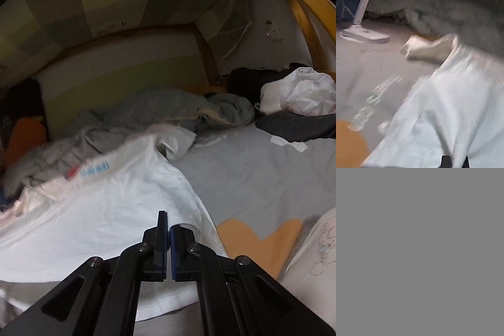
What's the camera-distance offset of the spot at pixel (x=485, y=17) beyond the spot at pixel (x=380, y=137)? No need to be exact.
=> 53 centimeters
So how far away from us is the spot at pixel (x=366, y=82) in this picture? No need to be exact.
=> 31 centimeters
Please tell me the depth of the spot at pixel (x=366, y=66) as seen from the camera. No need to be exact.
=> 36 centimeters
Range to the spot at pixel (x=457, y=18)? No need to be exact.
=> 76 centimeters
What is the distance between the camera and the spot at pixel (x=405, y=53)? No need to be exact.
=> 46 centimeters
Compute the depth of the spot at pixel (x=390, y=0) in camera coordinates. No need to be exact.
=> 72 centimeters
